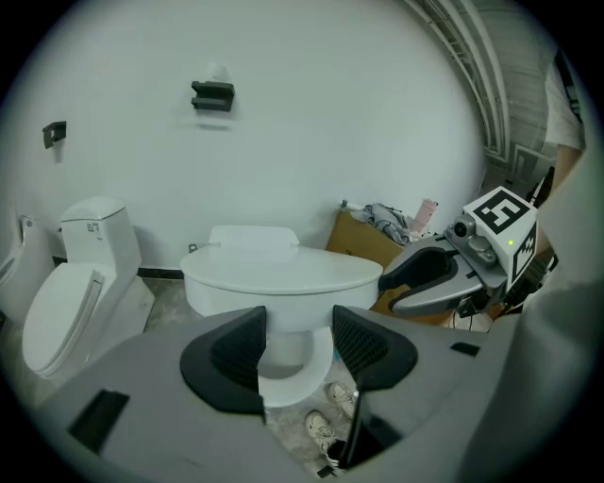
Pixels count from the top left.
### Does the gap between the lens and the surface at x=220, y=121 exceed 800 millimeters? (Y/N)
N

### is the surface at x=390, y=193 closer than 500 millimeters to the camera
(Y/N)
N

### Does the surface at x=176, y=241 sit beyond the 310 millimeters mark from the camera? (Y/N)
Y

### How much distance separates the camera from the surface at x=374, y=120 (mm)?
646

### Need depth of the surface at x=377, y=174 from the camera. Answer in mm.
861

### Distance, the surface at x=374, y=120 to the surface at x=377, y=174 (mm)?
356

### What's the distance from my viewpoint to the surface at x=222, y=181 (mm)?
626

